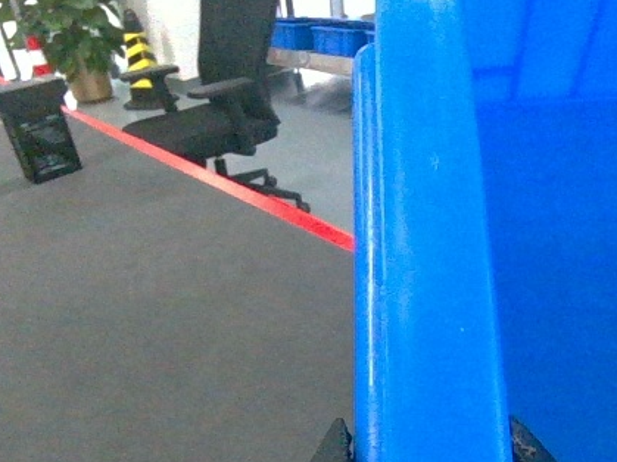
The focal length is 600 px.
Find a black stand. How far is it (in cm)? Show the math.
Pixel: (37, 130)
Edge pixels: (24, 83), (48, 180)
Apparent size = √((48 − 24)² + (180 − 83)²) = 100 px
Physical size ≈ 14.4 cm
Depth = focal length × physical size ÷ apparent size = 600 × 14.4 ÷ 100 = 86.4 cm
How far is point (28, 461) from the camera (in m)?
0.450
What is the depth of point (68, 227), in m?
0.800
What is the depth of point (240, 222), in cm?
77.0
